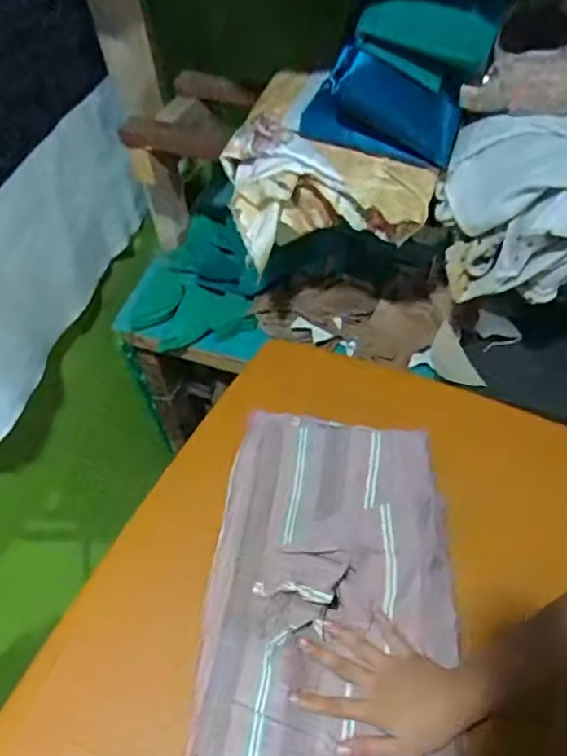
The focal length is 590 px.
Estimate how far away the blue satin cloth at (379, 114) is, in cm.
62.9
